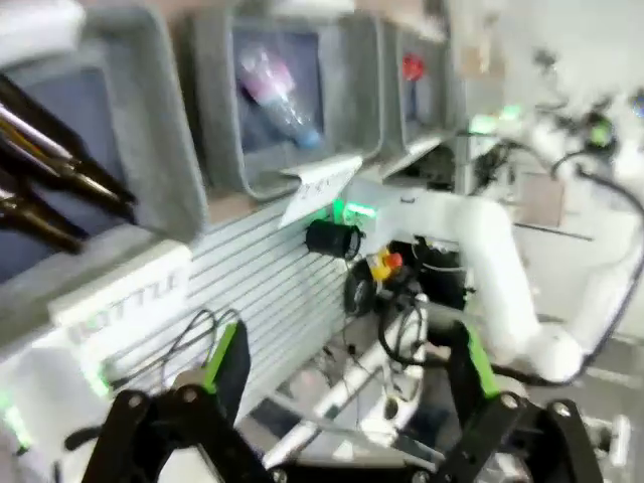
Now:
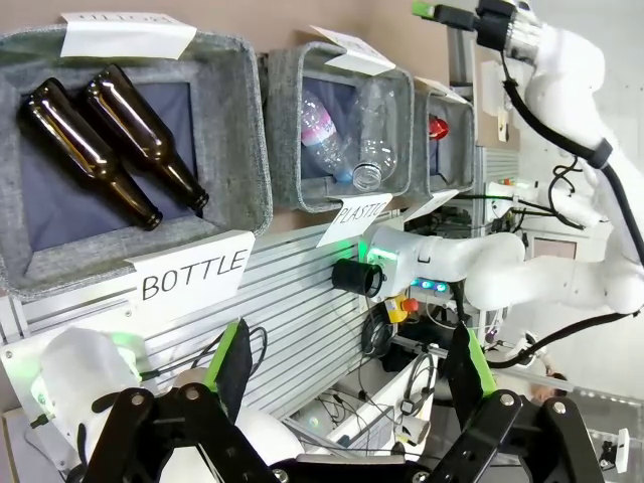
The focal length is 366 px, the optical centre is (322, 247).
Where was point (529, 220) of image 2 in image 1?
[516, 154]
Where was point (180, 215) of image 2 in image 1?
[110, 226]
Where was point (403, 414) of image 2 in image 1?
[393, 372]
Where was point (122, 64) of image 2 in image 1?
[11, 68]
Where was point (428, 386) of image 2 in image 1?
[418, 340]
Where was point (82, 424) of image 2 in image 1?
[55, 461]
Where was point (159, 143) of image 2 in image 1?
[68, 156]
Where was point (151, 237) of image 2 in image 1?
[81, 261]
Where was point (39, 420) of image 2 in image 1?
[21, 448]
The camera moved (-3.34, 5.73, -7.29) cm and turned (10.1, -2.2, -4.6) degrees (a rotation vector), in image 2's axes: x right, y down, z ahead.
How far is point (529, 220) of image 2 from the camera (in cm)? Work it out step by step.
Same point in image 1: (516, 154)
Lens distortion: too large to triangulate
Estimated depth ≈ 250.8 cm
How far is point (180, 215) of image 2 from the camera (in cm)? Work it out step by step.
Same point in image 1: (110, 226)
Lens distortion: too large to triangulate
Estimated depth ≈ 40.9 cm
